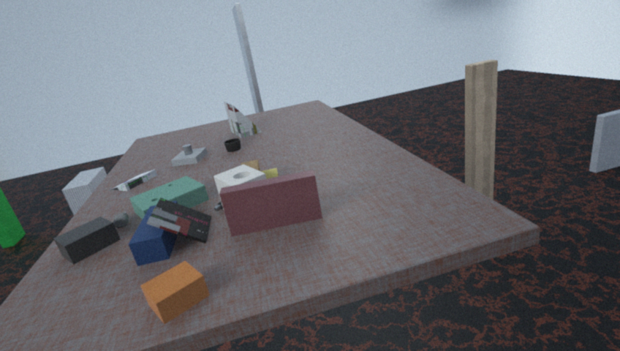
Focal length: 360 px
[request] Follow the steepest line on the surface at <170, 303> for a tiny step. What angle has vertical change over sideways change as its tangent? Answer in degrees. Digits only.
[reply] 90
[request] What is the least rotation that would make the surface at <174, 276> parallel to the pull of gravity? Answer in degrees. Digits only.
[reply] 90
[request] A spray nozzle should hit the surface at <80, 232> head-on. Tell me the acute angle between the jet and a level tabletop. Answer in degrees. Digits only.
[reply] 90
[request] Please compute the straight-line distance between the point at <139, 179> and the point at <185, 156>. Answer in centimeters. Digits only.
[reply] 14.3
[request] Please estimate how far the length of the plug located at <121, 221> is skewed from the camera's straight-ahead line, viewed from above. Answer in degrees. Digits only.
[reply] 17
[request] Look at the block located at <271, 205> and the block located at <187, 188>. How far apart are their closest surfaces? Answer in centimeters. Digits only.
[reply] 15.6
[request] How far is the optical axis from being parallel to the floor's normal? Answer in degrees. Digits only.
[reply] 68
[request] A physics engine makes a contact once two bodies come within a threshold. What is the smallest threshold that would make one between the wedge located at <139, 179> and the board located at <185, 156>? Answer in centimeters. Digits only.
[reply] 6.0
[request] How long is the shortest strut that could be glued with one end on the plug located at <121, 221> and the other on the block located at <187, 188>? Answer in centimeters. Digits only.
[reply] 1.7
